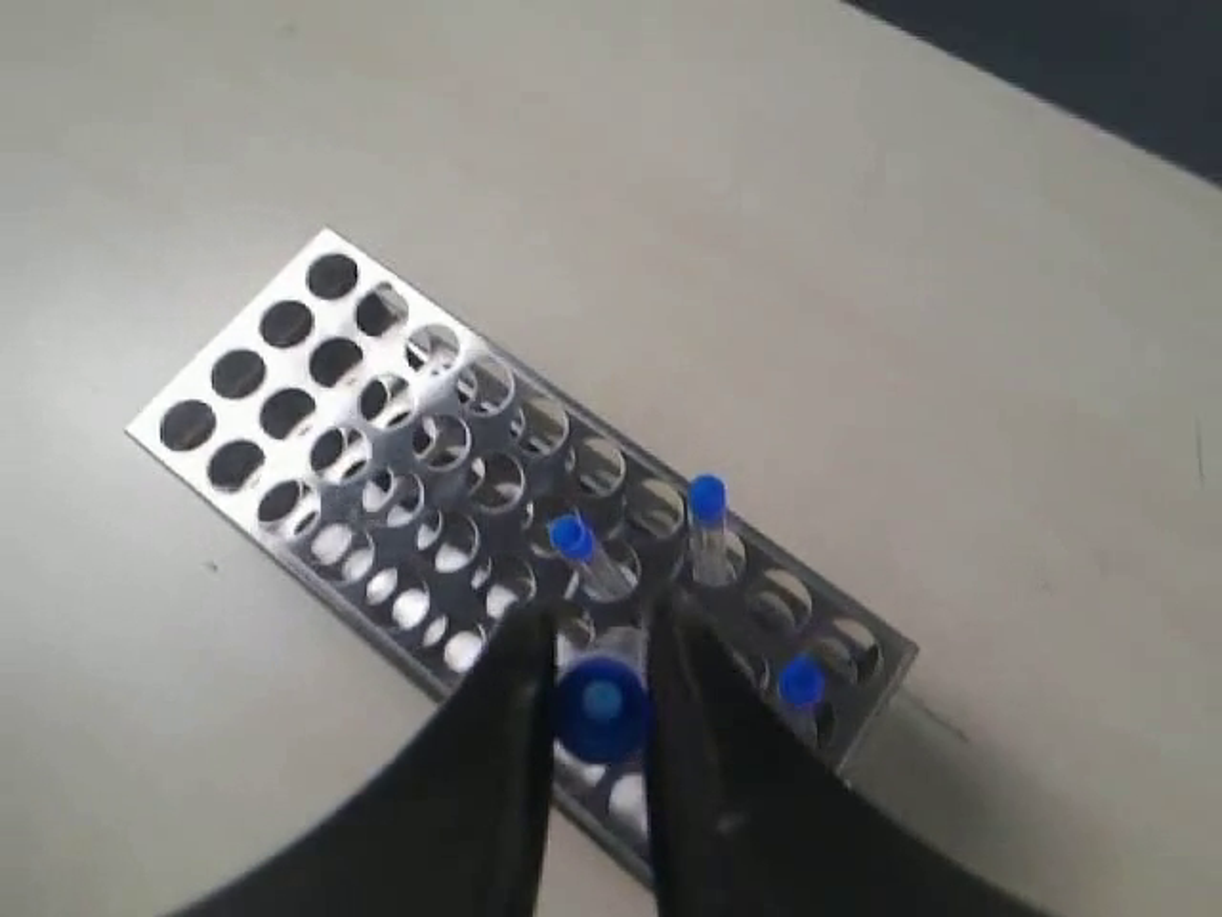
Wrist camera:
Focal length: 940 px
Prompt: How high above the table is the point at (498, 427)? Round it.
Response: 8 centimetres

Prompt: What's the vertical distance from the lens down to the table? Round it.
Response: 40 centimetres

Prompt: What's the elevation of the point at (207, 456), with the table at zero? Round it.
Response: 9 centimetres

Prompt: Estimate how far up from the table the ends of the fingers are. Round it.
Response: 28 centimetres

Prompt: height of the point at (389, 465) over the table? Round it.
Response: 8 centimetres

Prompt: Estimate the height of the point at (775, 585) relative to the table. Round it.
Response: 9 centimetres

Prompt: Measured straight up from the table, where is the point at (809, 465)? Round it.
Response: 0 centimetres

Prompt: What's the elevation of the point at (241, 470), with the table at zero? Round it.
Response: 8 centimetres

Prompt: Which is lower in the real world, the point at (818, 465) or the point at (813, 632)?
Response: The point at (818, 465)

